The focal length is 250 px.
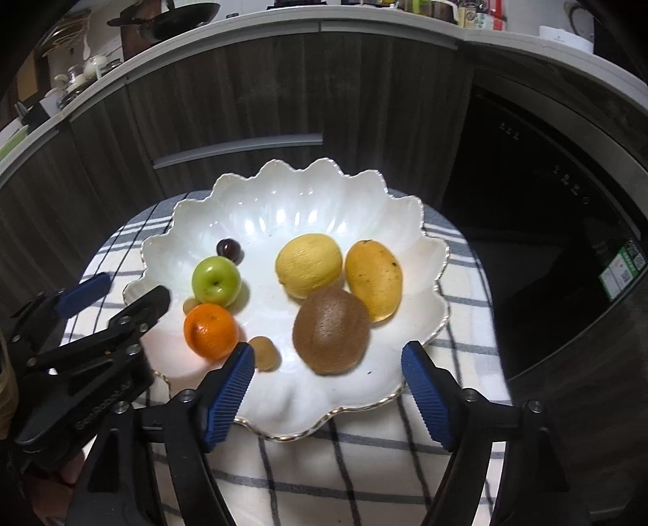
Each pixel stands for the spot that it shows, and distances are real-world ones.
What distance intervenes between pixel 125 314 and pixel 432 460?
236mm

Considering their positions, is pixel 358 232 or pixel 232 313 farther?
pixel 358 232

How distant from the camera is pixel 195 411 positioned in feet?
0.222

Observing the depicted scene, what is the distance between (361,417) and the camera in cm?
17.8

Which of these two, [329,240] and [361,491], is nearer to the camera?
[361,491]

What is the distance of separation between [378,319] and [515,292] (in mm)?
435

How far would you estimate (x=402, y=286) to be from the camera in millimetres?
201

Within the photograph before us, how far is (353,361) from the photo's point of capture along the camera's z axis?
17.3 centimetres

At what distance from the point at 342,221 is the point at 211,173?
650mm

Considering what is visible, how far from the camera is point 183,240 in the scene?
0.804 feet

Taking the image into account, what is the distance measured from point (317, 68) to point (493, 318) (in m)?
0.660

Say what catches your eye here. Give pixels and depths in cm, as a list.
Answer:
- green apple (217, 280): 20.5 cm
- dark plum (229, 250): 25.1 cm
- mango (374, 280): 20.0 cm
- checked cloth (344, 465): 15.3 cm
- yellow citrus (309, 264): 20.1 cm
- white scalloped bowl (308, 202): 28.8 cm

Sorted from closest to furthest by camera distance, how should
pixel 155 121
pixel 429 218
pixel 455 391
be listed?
pixel 455 391, pixel 429 218, pixel 155 121

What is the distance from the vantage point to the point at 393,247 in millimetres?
240

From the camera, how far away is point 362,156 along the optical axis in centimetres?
68.6

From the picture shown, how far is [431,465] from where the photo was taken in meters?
0.146

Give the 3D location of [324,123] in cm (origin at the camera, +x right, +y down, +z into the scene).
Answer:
(-0.9, -43.6, 60.2)

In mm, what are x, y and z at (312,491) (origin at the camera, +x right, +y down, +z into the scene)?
(-11, 163, 140)
